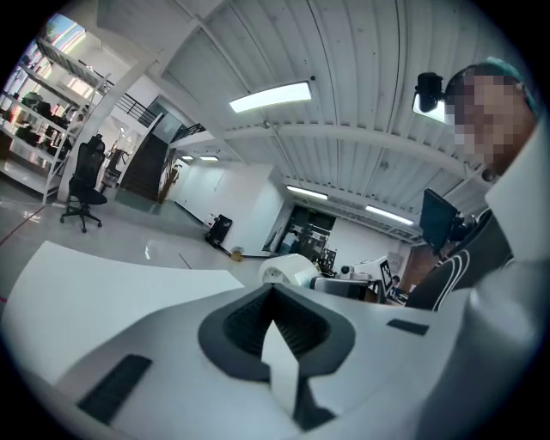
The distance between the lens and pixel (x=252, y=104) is 1.306 m.
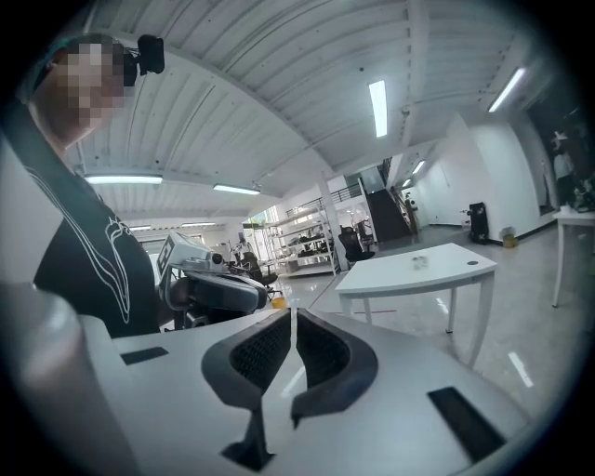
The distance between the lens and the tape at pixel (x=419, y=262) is 0.595 m.
